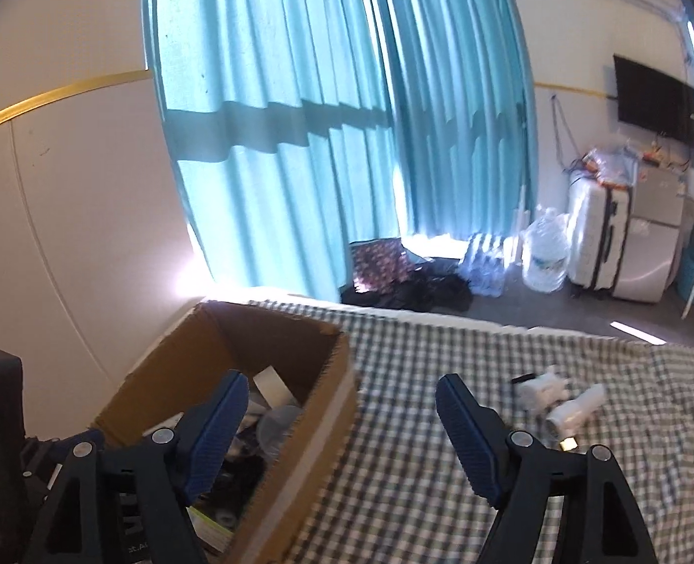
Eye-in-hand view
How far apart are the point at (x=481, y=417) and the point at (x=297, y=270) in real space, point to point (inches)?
42.0 in
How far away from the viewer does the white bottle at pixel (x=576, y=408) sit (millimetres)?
271 mm
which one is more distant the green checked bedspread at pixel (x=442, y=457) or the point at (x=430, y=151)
the point at (x=430, y=151)
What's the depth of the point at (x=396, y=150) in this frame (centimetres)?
183.6 cm
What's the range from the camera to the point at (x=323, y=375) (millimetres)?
272 mm
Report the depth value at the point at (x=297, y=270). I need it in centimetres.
112.3 cm
